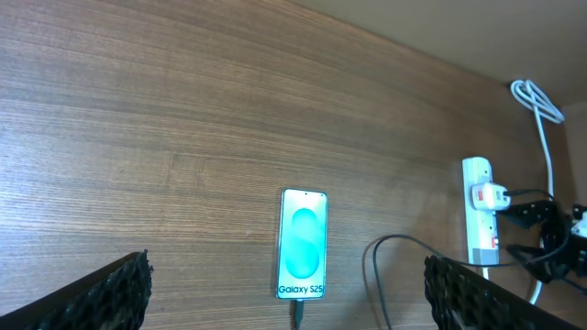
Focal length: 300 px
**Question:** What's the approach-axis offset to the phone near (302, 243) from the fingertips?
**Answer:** roughly 248 millimetres

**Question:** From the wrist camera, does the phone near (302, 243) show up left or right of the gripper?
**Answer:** right

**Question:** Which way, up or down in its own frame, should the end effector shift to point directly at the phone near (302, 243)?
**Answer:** down

